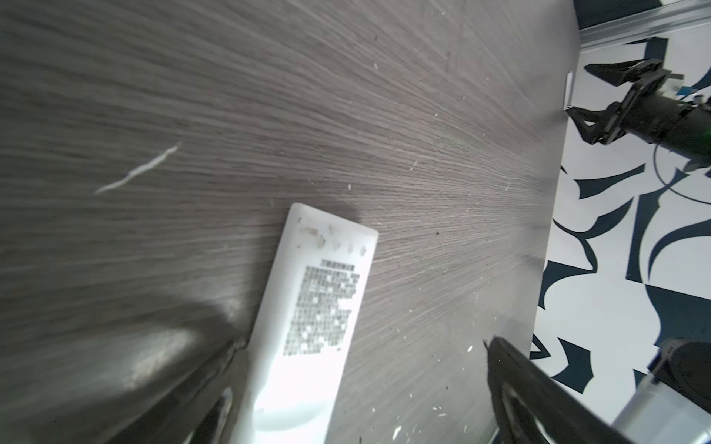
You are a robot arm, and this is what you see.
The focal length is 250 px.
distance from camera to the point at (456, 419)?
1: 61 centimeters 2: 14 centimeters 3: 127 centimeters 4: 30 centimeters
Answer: 4
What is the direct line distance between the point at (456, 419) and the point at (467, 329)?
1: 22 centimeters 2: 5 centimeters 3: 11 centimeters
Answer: 3
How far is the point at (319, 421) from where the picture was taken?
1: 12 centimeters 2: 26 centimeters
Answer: 1
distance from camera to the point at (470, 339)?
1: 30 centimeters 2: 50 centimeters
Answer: 1
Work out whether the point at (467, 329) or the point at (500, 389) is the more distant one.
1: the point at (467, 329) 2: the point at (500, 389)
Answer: 1
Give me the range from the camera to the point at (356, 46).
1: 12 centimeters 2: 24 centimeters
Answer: 1
